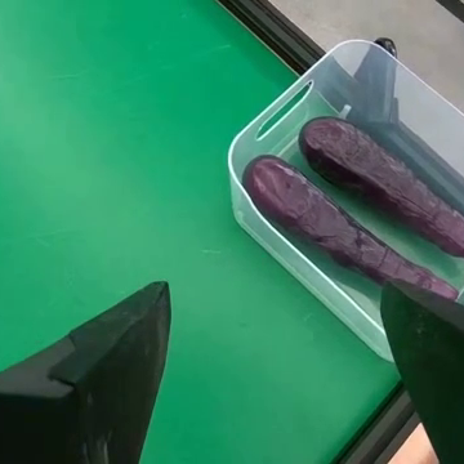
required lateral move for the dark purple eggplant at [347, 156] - right
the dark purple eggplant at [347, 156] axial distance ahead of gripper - 20 cm
